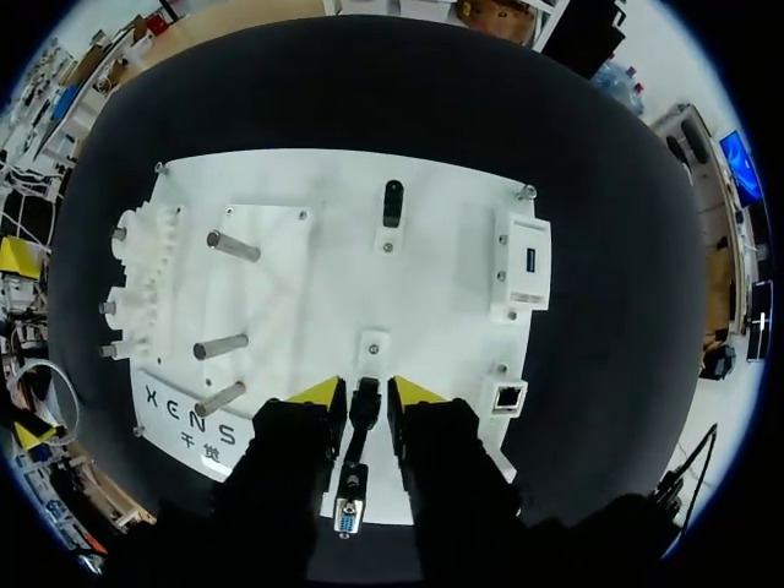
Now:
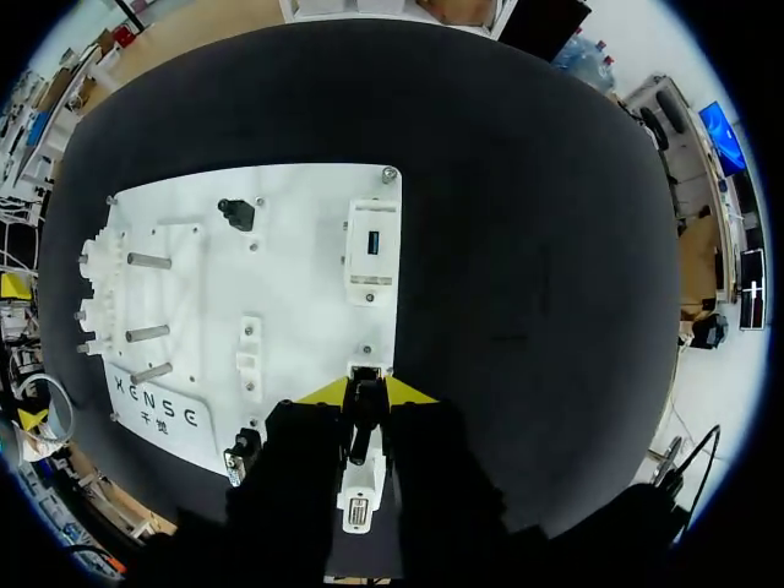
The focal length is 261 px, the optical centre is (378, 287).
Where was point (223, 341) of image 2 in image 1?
[331, 357]
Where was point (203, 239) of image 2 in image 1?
[312, 228]
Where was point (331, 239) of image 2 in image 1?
[473, 249]
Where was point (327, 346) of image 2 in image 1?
[463, 364]
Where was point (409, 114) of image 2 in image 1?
[527, 134]
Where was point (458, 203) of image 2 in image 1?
[571, 229]
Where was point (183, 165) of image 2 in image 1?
[270, 139]
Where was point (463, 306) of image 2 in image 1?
[572, 326]
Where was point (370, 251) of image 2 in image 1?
[528, 269]
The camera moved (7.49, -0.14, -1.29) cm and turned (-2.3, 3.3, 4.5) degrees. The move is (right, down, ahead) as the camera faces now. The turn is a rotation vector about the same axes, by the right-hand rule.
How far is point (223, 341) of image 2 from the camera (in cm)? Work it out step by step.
In image 1: (331, 357)
Lens distortion: too large to triangulate
Estimated depth ≈ 15.3 cm
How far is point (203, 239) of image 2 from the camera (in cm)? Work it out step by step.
In image 1: (312, 228)
Lens distortion: too large to triangulate
Estimated depth ≈ 15.2 cm
